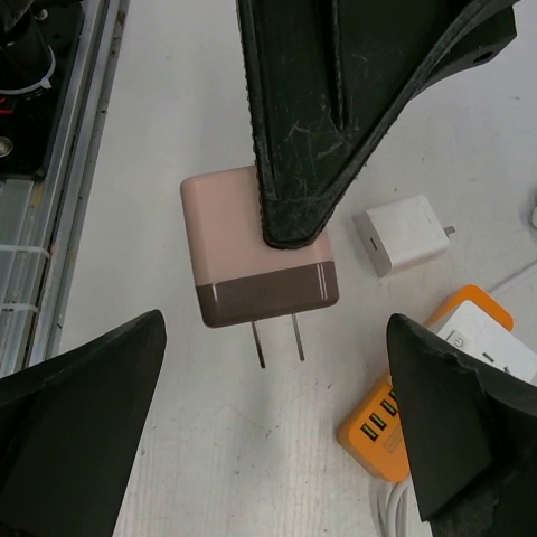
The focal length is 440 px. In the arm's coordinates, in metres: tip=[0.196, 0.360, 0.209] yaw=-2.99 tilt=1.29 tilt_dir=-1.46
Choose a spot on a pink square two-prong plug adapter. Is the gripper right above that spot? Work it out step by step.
Pink square two-prong plug adapter: at (235, 241)
Where the gripper would land: (274, 323)
Offset right in the picture ≈ -0.015 m
Offset up in the picture ≈ 0.015 m
Picture right, in the arm's axes = (cos(yaw), sin(yaw)) = (cos(-2.99), sin(-2.99)) = (-0.989, -0.151)
Picture up, in the arm's axes = (-sin(yaw), cos(yaw)) = (0.151, -0.989)
Move = offset right * picture right + offset up * picture up = -0.015 * (-0.989, -0.151) + 0.015 * (0.151, -0.989) = (0.017, -0.013) m
Goal = tip + move = (0.196, 0.360) + (0.017, -0.013) = (0.213, 0.347) m
Length of the move = sqrt(0.017^2 + (-0.013)^2) = 0.021 m
Lined up (within 0.02 m)? 0.021 >= 0.02, so no
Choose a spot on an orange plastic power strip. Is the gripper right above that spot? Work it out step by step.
Orange plastic power strip: at (378, 431)
Where the gripper would land: (274, 323)
Offset right in the picture ≈ 0.089 m
Offset up in the picture ≈ -0.024 m
Picture right, in the arm's axes = (cos(yaw), sin(yaw)) = (cos(-2.99), sin(-2.99)) = (-0.989, -0.151)
Picture up, in the arm's axes = (-sin(yaw), cos(yaw)) = (0.151, -0.989)
Move = offset right * picture right + offset up * picture up = 0.089 * (-0.989, -0.151) + (-0.024) * (0.151, -0.989) = (-0.092, 0.010) m
Goal = tip + move = (0.196, 0.360) + (-0.092, 0.010) = (0.104, 0.370) m
Length of the move = sqrt((-0.092)^2 + 0.010^2) = 0.093 m
Lined up (within 0.02 m)? 0.093 >= 0.02, so no
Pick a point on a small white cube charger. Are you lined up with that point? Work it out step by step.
Small white cube charger: at (403, 235)
Where the gripper would land: (274, 323)
Offset right in the picture ≈ 0.117 m
Offset up in the picture ≈ 0.124 m
Picture right, in the arm's axes = (cos(yaw), sin(yaw)) = (cos(-2.99), sin(-2.99)) = (-0.989, -0.151)
Picture up, in the arm's axes = (-sin(yaw), cos(yaw)) = (0.151, -0.989)
Move = offset right * picture right + offset up * picture up = 0.117 * (-0.989, -0.151) + 0.124 * (0.151, -0.989) = (-0.097, -0.140) m
Goal = tip + move = (0.196, 0.360) + (-0.097, -0.140) = (0.099, 0.220) m
Length of the move = sqrt((-0.097)^2 + (-0.140)^2) = 0.170 m
Lined up (within 0.02 m)? 0.170 >= 0.02, so no
